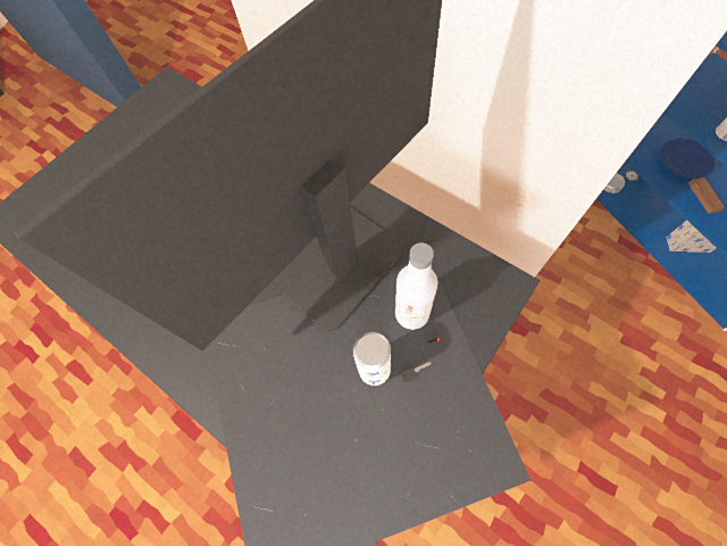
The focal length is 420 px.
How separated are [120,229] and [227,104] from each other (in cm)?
14.0

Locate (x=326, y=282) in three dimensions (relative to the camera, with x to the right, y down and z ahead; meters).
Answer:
(-0.067, 0.018, 0.770)

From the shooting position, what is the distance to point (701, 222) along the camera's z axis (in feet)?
4.654

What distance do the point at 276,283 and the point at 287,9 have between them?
684 mm

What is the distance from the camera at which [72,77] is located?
223.0cm

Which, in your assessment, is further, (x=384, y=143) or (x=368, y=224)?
(x=368, y=224)

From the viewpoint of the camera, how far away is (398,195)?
1357mm

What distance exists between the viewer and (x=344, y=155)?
1.882 ft

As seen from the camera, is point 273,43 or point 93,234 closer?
point 93,234

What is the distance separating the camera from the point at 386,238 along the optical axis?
2.630 feet

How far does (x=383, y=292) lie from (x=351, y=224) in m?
0.163

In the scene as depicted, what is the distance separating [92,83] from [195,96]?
2.238 meters

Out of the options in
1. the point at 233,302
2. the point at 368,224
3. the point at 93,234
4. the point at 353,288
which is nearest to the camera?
the point at 93,234

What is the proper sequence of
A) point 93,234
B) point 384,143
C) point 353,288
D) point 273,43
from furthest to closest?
point 353,288 → point 384,143 → point 273,43 → point 93,234

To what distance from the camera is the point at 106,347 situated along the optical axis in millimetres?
1615

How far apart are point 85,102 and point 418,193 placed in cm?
192.5

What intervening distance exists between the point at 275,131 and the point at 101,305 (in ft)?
1.868

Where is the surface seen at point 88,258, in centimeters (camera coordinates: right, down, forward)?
(-22.7, -1.2, 34.8)

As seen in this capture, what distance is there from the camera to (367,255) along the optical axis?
31.06 inches

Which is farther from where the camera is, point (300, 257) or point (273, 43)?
point (300, 257)

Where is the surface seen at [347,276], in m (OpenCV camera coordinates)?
(-0.030, 0.007, 0.773)

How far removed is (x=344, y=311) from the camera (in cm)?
74.6

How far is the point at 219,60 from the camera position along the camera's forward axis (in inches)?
88.18
